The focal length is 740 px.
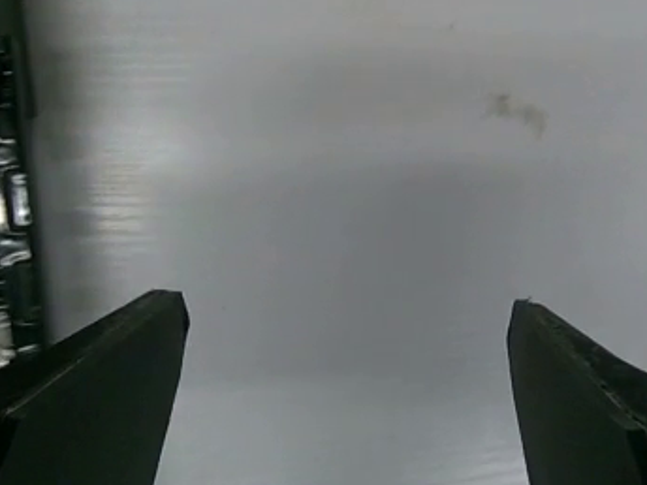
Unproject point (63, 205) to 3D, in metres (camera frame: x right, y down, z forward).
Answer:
(-0.092, -0.013, 0.269)

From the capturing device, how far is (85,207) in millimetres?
270

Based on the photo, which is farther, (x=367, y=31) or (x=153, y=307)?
(x=367, y=31)

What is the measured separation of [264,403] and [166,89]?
0.12 meters

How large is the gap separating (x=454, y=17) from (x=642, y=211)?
4.36 inches

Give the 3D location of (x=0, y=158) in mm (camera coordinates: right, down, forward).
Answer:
(-93, -24, 220)

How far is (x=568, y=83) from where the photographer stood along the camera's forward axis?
0.29m

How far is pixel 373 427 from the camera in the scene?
0.29 metres

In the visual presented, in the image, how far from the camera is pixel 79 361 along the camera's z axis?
106 millimetres

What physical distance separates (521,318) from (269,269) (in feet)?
0.51

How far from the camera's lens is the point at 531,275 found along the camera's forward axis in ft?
0.96

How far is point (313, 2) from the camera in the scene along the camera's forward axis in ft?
0.90

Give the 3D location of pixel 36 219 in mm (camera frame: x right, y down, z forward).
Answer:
(-101, -8, 268)

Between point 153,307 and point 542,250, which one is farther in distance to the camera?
point 542,250

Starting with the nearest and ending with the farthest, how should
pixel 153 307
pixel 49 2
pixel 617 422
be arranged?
pixel 617 422 < pixel 153 307 < pixel 49 2

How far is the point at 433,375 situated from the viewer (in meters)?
0.29

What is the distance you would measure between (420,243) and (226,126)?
0.281 feet

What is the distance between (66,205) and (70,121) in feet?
0.10

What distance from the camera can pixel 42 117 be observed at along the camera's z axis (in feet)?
0.87

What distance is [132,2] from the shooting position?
26.6cm

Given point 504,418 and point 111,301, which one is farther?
point 504,418

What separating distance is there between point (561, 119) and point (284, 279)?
12.6cm

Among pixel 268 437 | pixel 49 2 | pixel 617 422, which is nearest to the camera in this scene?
pixel 617 422
